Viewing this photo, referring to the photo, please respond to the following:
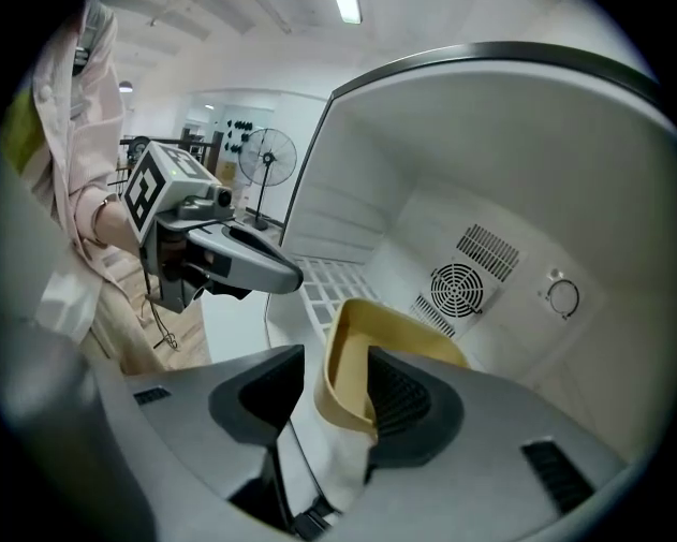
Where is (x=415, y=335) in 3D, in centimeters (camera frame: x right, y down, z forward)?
(7.3, 6.2, 14.0)

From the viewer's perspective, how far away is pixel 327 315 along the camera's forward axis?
0.623 feet

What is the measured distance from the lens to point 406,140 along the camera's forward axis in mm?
155

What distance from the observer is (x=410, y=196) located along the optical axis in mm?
285

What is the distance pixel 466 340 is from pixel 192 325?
136.1 centimetres

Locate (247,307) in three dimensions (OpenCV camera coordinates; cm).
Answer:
(-24.0, 9.7, 38.8)

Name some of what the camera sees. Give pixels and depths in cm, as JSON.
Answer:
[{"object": "fan grille", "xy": [458, 290], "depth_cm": 20.8}]

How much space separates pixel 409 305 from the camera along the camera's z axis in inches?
11.35

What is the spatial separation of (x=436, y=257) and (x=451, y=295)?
2.72 inches

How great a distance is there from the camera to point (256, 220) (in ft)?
7.765

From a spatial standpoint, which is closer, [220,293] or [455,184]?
[220,293]

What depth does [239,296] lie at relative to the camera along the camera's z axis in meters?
0.176

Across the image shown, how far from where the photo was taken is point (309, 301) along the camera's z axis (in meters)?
0.196

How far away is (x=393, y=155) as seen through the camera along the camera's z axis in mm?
216

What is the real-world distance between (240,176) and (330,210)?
3.694 meters

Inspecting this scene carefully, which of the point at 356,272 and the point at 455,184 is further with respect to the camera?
the point at 356,272

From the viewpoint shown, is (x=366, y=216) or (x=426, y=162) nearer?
(x=426, y=162)

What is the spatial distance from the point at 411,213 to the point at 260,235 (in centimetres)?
26.9
